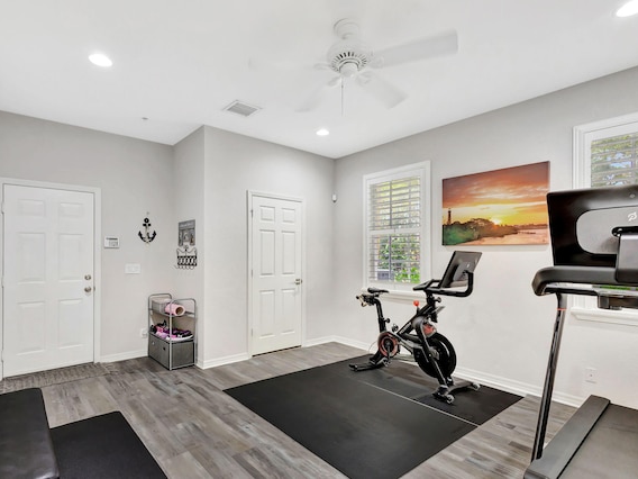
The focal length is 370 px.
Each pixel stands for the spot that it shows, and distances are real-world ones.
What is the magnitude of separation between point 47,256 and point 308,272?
3.15m

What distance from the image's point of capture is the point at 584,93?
3.28 meters

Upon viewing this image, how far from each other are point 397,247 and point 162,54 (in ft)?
10.9

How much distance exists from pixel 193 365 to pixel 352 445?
92.4 inches

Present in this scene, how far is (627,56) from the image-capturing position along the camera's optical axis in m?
2.88

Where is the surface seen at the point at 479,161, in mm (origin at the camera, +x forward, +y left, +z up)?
(3965, -1683, 823)

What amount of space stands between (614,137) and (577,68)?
65 centimetres

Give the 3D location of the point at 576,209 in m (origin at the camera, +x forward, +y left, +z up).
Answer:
(1.50, -1.02, 0.12)

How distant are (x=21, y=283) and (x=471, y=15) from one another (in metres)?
4.75

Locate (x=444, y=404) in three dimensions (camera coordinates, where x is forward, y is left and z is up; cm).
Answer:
(326, -109, -143)

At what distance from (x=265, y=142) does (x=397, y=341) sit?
2.93 m

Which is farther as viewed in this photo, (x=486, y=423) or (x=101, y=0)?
(x=486, y=423)

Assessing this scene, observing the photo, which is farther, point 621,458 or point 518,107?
point 518,107

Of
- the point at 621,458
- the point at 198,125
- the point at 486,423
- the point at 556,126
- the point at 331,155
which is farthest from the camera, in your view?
the point at 331,155

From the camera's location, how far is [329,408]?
316cm

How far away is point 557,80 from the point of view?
3.23 meters

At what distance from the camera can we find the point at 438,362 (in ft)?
11.7

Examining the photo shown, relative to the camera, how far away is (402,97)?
257 centimetres

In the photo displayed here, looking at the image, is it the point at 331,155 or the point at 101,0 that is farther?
the point at 331,155

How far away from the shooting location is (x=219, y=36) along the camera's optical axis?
250cm

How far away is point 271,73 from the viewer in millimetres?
3025

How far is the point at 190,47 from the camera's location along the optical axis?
2.63 m

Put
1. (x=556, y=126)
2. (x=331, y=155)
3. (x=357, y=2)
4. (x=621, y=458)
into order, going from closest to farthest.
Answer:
(x=621, y=458) → (x=357, y=2) → (x=556, y=126) → (x=331, y=155)
